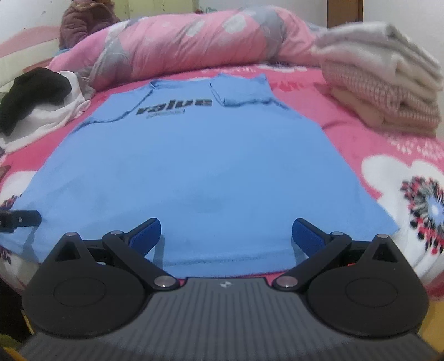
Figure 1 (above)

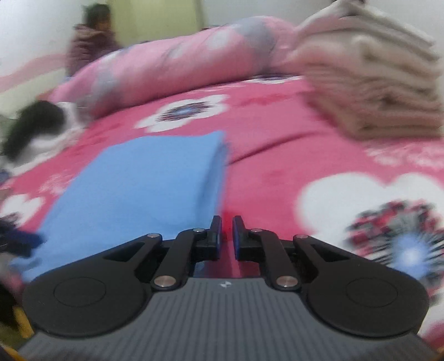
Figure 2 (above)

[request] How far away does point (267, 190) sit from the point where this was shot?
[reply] Point (267, 190) sits about 0.219 m away.
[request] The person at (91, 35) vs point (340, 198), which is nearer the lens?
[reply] Point (340, 198), by the look of it.
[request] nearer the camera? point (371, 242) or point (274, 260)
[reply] It's point (274, 260).
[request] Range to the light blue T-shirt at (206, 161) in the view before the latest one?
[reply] Depth: 0.227 m.
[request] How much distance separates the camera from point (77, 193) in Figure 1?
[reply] The camera is 0.198 m from point (77, 193) in Figure 1.
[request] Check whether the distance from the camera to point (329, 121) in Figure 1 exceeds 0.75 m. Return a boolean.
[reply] false
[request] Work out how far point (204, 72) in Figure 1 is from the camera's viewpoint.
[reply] That's 0.668 m.
